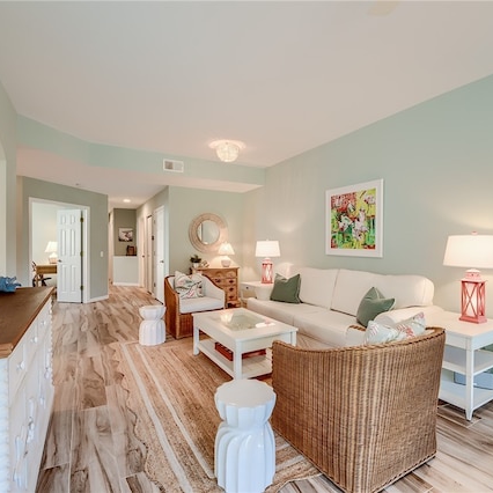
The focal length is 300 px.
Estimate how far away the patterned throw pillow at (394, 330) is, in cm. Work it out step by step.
Edge pixels: (364, 334), (425, 324)
True size ≈ 33.3 cm
Size in pixels = √((425 - 364)² + (334 - 324)²) = 62 px
Depth = focal length × true size / size in pixels = 300 × 33.3 / 62 = 161.1 cm
